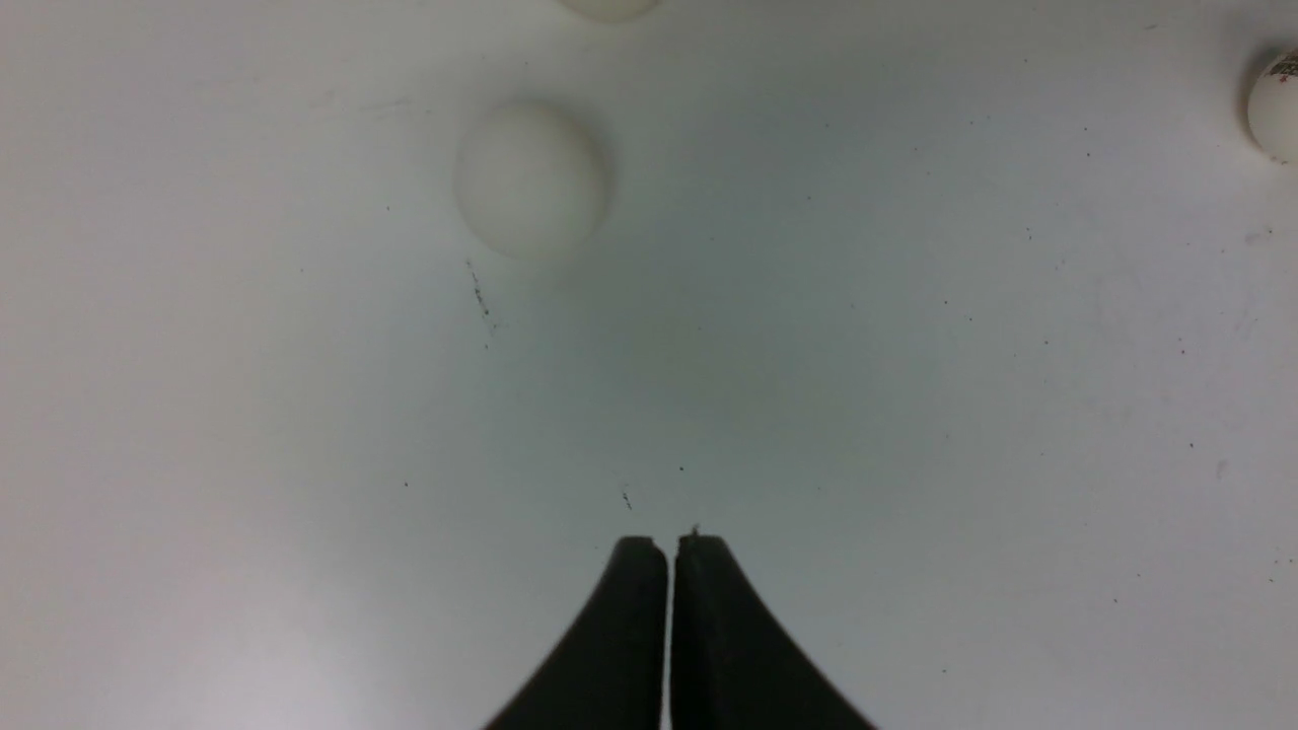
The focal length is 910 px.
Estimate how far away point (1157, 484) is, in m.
0.297
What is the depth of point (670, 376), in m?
0.264
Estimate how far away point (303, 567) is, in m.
0.237
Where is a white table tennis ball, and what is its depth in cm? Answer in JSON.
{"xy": [529, 168], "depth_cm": 25.6}
